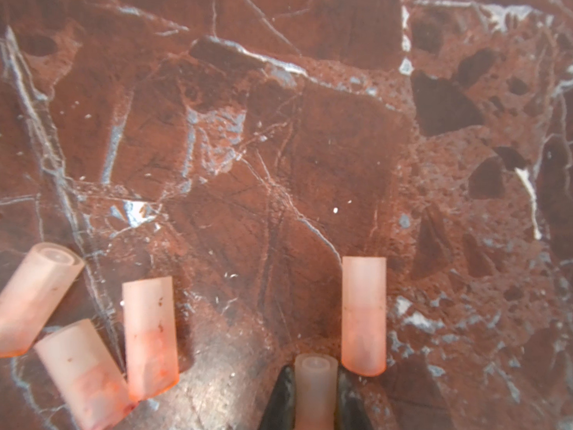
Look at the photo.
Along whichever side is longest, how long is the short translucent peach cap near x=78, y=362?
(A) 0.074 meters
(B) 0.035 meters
B
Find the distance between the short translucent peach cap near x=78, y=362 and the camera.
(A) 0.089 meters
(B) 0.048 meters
A
